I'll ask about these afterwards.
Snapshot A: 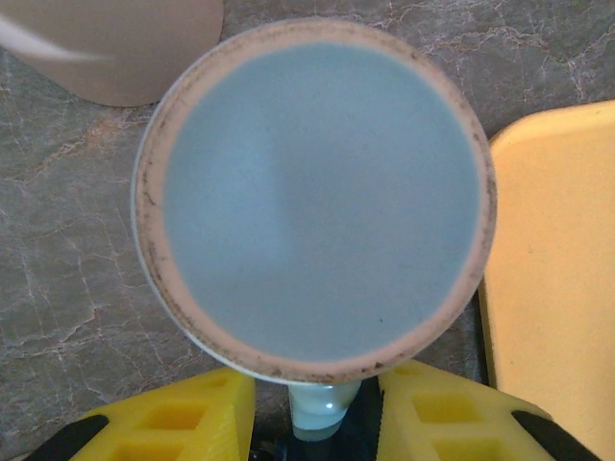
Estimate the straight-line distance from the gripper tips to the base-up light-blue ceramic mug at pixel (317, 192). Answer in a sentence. From the end effector fingertips to the base-up light-blue ceramic mug at pixel (317, 192) it is 2.1 inches.
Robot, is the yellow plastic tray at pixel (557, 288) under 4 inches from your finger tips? No.
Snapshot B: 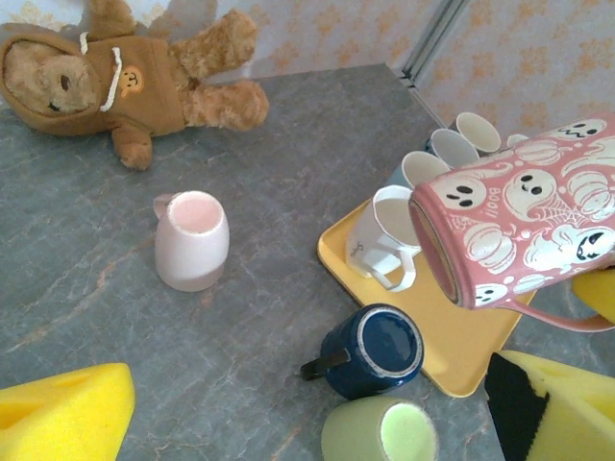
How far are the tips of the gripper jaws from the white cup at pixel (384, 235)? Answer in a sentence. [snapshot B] The white cup at pixel (384, 235) sits 13.0 inches from the gripper's fingertips.
